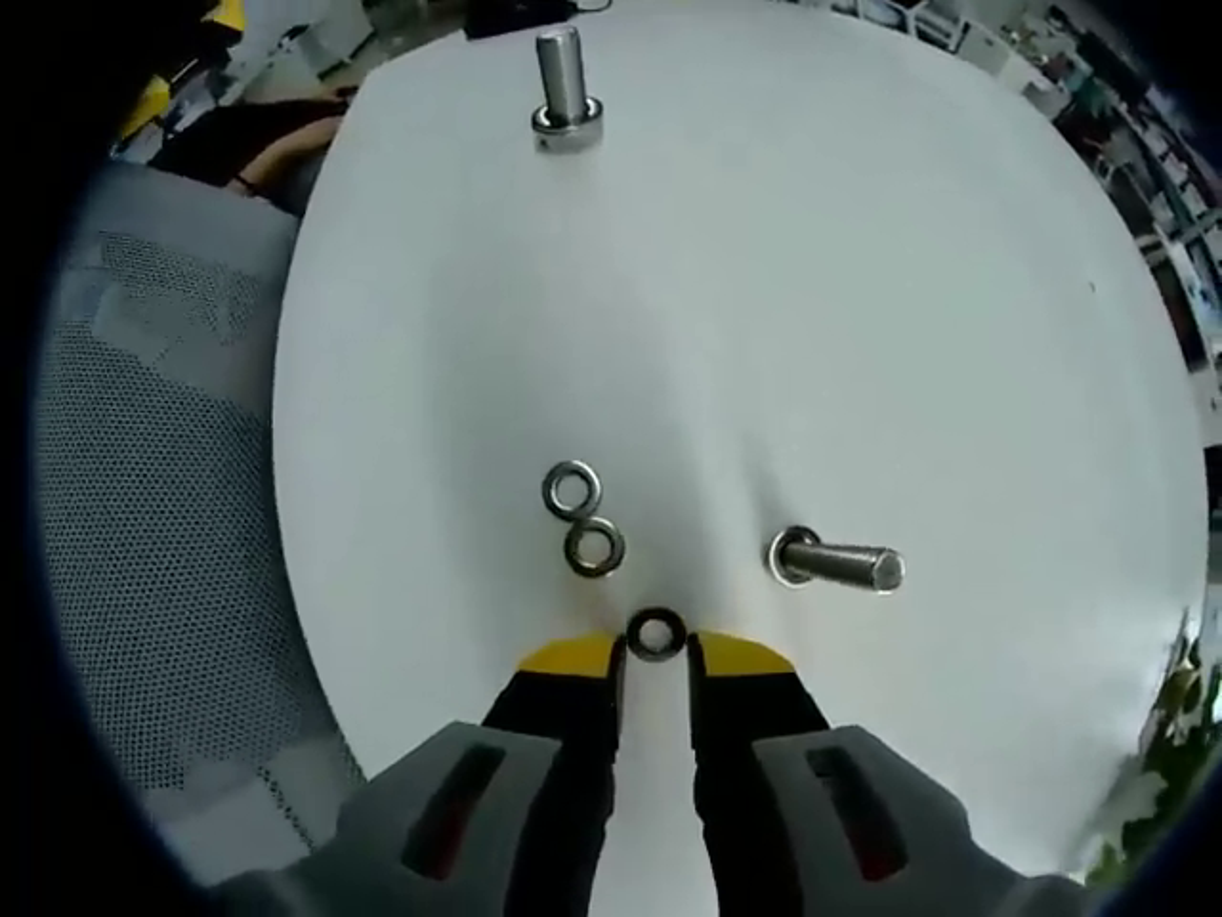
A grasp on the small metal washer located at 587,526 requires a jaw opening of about 20 mm.
